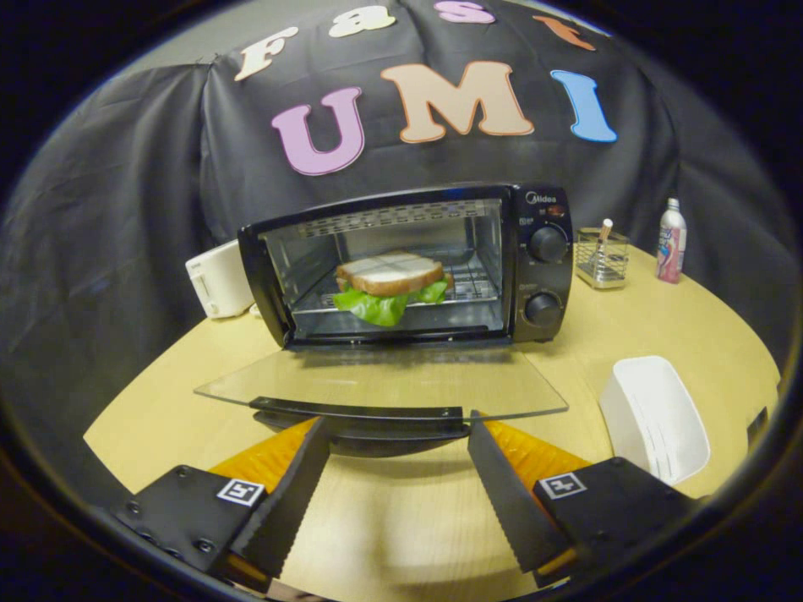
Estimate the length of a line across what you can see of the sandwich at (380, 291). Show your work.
Real span ~ 12.9 cm
Endpoints: (334, 301), (452, 276)
Apparent span = sqrt((452 - 334)**2 + (301 - 276)**2) = 121 px
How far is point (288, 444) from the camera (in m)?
0.11
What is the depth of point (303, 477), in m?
0.09
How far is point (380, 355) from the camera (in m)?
0.33
